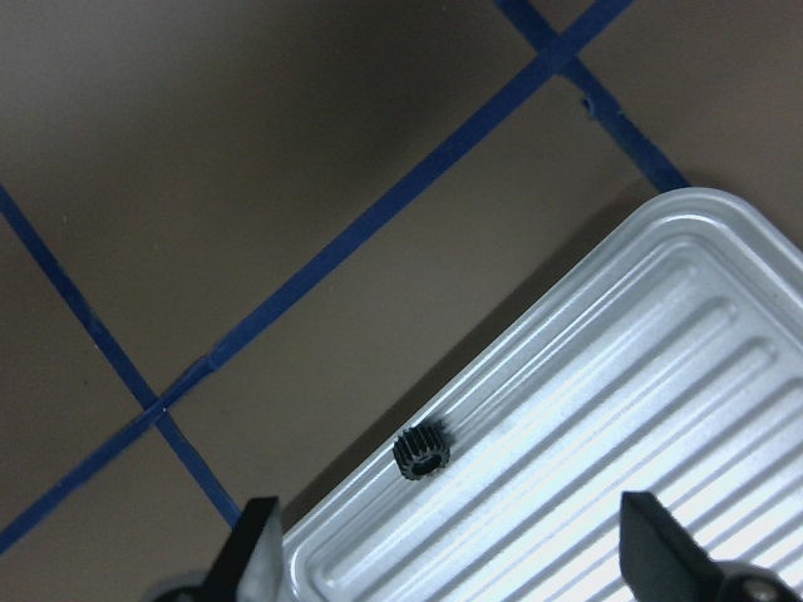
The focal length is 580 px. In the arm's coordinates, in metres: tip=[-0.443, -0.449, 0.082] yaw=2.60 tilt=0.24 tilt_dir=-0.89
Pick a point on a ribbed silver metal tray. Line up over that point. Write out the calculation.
Ribbed silver metal tray: at (650, 375)
Where the gripper would land: (479, 433)
Error right in the image ~ 0.066 m
Error up in the image ~ 0.024 m
Image right, in the arm's axes = (cos(yaw), sin(yaw)) = (cos(2.60), sin(2.60)) = (-0.857, 0.516)
Image up, in the arm's axes = (-sin(yaw), cos(yaw)) = (-0.516, -0.857)
Move = error right * image right + error up * image up = 0.066 * (-0.857, 0.516) + 0.024 * (-0.516, -0.857) = (-0.069, 0.013) m
Target = tip + move = (-0.443, -0.449) + (-0.069, 0.013) = (-0.512, -0.436) m
Length of the move = sqrt((-0.069)**2 + 0.013**2) = 0.070 m
Lined up before the move (within 0.02 m)? 0.070 >= 0.02, so no
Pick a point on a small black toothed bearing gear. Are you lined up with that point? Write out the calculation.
Small black toothed bearing gear: at (419, 448)
Where the gripper would land: (479, 433)
Error right in the image ~ -0.022 m
Error up in the image ~ -0.003 m
Image right, in the arm's axes = (cos(yaw), sin(yaw)) = (cos(2.60), sin(2.60)) = (-0.857, 0.516)
Image up, in the arm's axes = (-sin(yaw), cos(yaw)) = (-0.516, -0.857)
Move = error right * image right + error up * image up = -0.022 * (-0.857, 0.516) + (-0.003) * (-0.516, -0.857) = (0.020, -0.009) m
Target = tip + move = (-0.443, -0.449) + (0.020, -0.009) = (-0.423, -0.458) m
Length of the move = sqrt(0.020**2 + (-0.009)**2) = 0.022 m
Lined up (within 0.02 m)? 0.022 >= 0.02, so no
